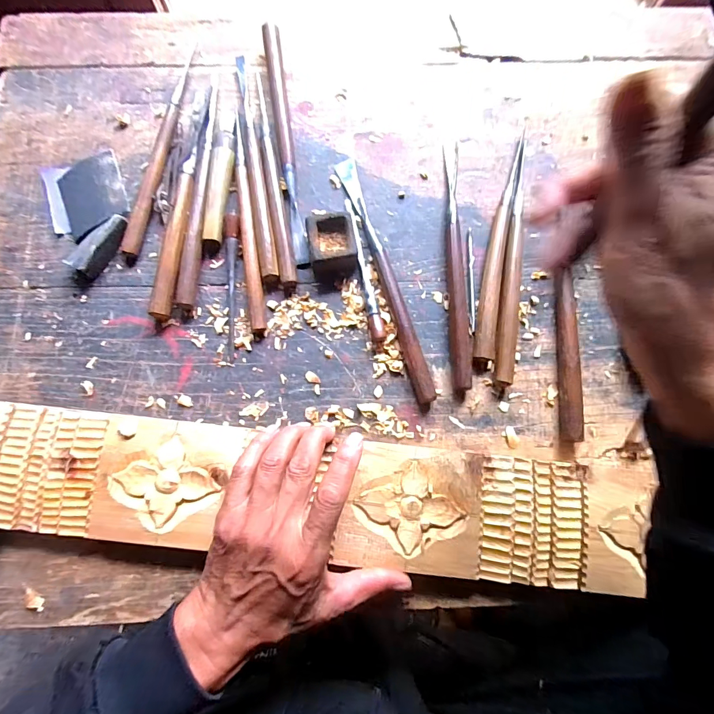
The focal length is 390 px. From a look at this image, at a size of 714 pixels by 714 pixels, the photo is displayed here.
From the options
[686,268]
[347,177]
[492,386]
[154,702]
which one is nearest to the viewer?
[686,268]

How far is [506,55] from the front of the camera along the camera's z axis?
1.450ft

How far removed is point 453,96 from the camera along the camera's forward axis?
431mm

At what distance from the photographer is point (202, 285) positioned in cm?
39.1

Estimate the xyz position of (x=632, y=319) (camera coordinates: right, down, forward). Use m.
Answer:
(0.129, -0.017, 0.185)

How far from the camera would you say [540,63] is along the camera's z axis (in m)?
0.439

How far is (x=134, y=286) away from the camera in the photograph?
39.1 cm

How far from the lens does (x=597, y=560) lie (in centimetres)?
31.9

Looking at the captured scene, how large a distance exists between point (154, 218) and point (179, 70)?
174 millimetres

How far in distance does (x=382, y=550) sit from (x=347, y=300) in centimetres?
22.5

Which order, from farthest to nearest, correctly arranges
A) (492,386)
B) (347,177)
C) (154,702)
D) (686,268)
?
1. (347,177)
2. (492,386)
3. (154,702)
4. (686,268)

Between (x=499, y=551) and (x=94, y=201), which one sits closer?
(x=499, y=551)

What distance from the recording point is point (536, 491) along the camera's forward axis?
329 millimetres

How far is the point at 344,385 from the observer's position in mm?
373

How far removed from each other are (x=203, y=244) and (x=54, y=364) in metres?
0.181

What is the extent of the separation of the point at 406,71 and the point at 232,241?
0.273 m

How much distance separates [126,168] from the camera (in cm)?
40.9

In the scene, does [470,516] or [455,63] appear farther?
[455,63]

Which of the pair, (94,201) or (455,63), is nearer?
(94,201)

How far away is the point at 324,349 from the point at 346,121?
25.1cm

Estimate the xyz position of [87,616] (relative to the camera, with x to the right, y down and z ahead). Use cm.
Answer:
(-22.9, 22.0, 33.5)

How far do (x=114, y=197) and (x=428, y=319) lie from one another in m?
0.333

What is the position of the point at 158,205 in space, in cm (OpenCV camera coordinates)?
(-19.7, -15.0, 39.2)
